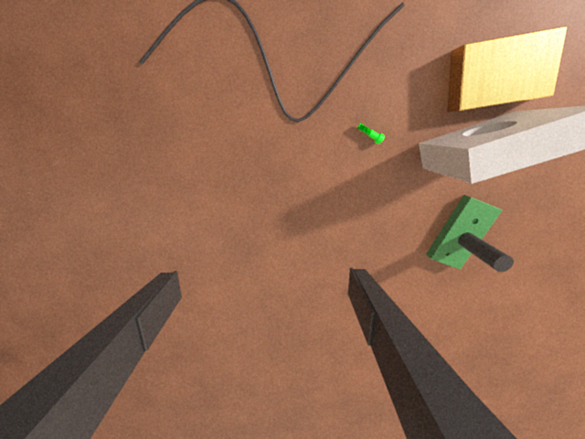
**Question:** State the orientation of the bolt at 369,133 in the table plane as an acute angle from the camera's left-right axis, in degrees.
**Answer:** 30

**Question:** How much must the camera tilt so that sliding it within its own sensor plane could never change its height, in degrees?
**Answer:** 20

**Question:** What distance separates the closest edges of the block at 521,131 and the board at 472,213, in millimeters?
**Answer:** 40

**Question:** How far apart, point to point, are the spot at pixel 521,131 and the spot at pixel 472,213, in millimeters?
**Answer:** 102

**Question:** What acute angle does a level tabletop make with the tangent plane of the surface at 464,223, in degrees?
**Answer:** 0

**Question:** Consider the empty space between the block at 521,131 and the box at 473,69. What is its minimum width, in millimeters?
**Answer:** 9

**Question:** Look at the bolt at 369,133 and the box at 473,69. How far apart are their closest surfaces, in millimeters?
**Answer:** 60

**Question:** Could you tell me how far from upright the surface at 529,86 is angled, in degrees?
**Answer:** 90

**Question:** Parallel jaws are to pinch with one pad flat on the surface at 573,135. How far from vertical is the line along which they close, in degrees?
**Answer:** 0

